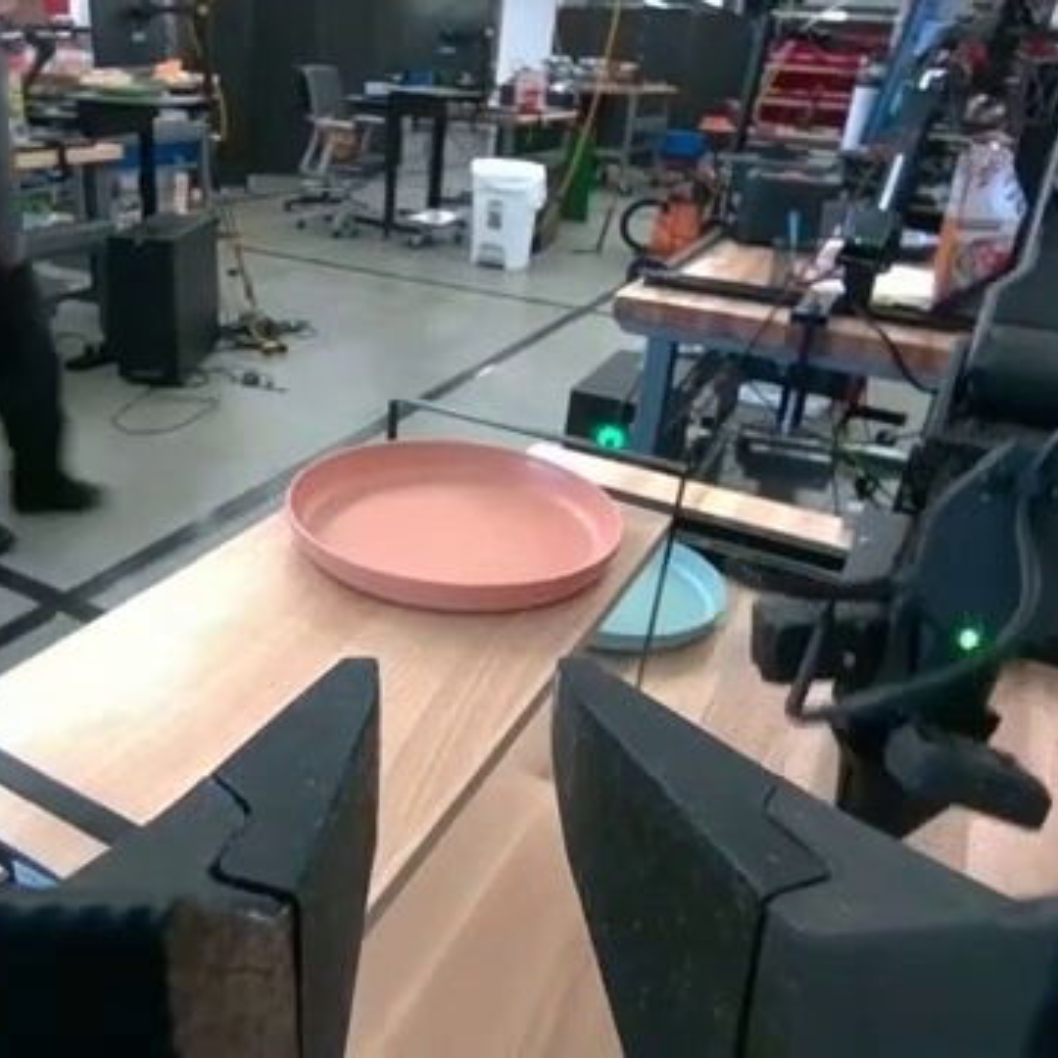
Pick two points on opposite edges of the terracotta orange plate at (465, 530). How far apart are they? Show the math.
Actual size ~ 19.0 cm
Opposite edges: (292, 526), (621, 526)
Apparent size = 621 - 292 = 329 px
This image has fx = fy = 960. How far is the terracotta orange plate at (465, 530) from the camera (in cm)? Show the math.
Distance = focal length * actual size / apparent size = 960 * 19.0 / 329 = 55.4 cm
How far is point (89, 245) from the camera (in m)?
3.715
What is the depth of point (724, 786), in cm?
7.3
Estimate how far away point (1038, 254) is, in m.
0.441
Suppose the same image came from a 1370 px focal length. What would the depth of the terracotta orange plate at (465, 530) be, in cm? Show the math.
Distance = focal length * actual size / apparent size = 1370 * 19.0 / 329 = 79.1 cm
